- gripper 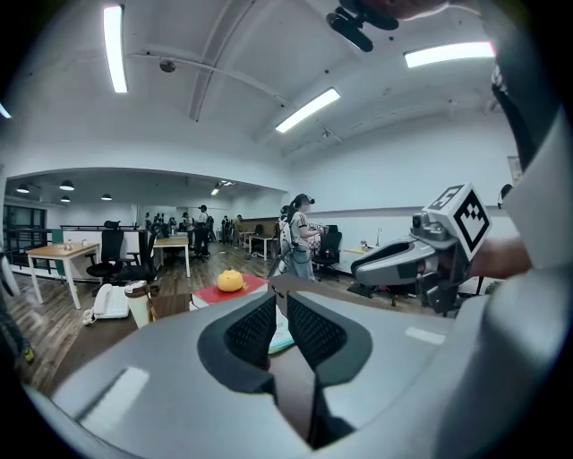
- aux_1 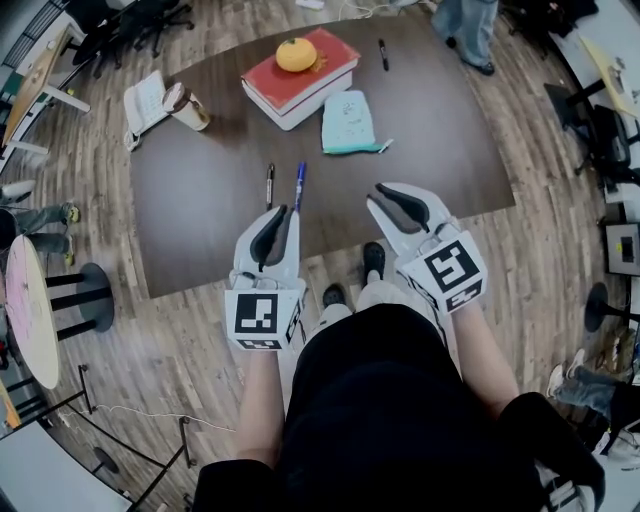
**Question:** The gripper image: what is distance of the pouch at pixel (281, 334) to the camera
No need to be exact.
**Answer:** Approx. 0.4 m.

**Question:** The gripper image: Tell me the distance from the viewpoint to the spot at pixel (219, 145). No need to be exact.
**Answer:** Approx. 2.6 m.

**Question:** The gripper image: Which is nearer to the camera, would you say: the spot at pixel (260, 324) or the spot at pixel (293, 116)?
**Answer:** The spot at pixel (260, 324).

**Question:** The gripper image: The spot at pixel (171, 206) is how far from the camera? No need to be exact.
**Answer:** Approx. 4.6 m.

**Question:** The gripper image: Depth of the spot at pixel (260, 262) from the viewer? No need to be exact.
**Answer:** Approx. 4.1 m.

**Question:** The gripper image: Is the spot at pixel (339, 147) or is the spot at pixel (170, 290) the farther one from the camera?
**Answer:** The spot at pixel (339, 147).

